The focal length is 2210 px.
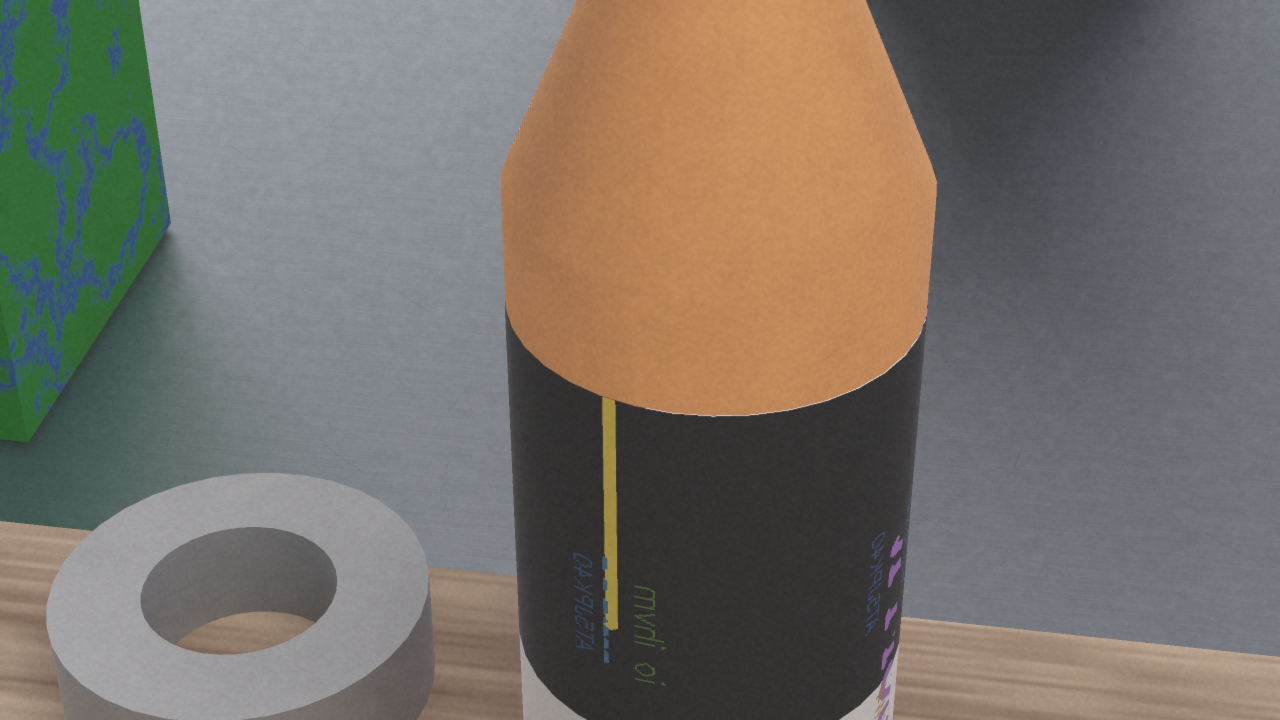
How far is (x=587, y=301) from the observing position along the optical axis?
0.260 meters

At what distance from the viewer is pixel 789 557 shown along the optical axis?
27.7cm

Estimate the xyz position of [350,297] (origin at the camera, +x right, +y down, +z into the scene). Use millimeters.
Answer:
(-261, -56, 1991)

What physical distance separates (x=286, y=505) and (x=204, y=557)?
0.054 feet

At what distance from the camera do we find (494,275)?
2.021 m

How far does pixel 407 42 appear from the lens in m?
2.408

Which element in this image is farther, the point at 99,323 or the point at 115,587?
the point at 99,323

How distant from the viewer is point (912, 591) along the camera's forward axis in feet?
5.440

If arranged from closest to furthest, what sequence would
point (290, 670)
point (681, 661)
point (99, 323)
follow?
1. point (681, 661)
2. point (290, 670)
3. point (99, 323)

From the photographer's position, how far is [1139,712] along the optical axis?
36.5cm

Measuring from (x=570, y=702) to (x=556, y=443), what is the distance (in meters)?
0.043

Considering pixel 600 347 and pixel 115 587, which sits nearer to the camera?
pixel 600 347

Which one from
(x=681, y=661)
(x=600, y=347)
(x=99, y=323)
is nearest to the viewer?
(x=600, y=347)

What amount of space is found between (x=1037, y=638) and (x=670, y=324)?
0.490 feet

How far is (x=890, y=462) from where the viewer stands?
28.1 centimetres

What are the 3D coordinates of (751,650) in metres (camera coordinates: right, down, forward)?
(0.014, 0.037, 0.285)

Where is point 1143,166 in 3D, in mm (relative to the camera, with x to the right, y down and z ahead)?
(497, -191, 2181)

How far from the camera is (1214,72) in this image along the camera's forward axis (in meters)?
2.345

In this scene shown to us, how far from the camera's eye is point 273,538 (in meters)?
0.377

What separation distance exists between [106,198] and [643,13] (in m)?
1.743

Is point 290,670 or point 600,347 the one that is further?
point 290,670

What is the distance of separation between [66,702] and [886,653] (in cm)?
13.7
